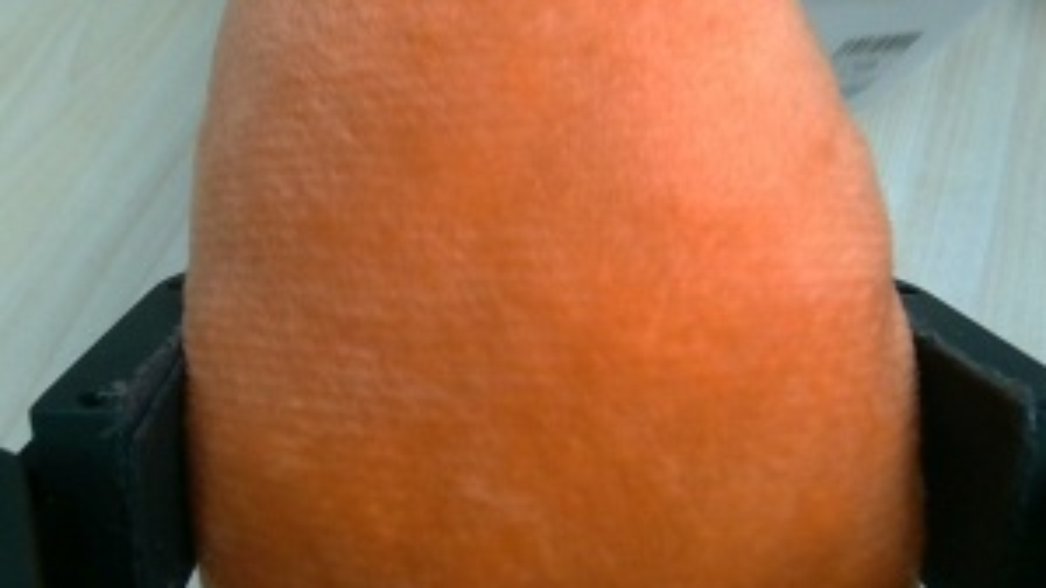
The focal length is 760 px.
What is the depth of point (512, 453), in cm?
6.0
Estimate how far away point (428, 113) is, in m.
0.062
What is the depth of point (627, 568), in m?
0.060
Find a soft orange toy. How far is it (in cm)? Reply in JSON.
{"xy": [550, 407], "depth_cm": 6.0}
